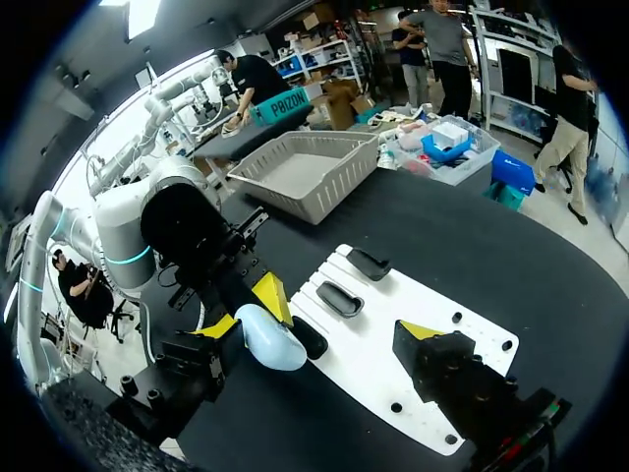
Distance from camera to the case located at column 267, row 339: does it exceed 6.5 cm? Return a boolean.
true
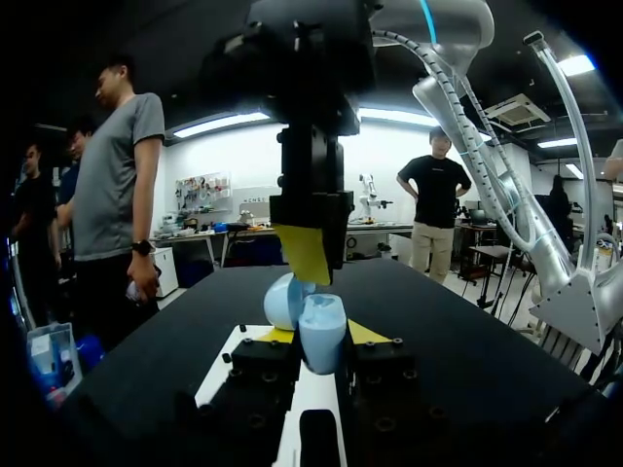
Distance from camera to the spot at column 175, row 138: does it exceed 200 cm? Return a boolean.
true
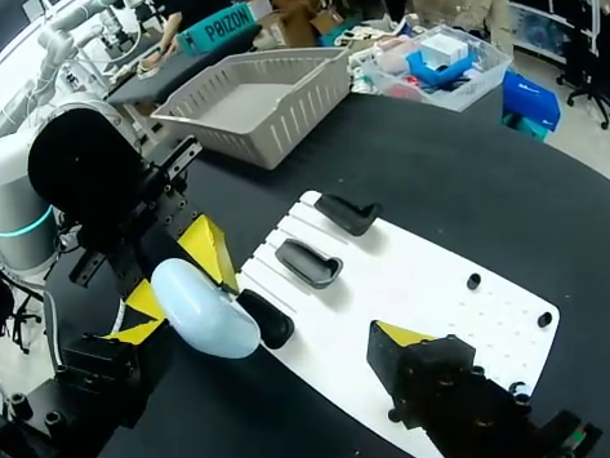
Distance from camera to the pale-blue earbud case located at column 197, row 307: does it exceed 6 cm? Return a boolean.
true
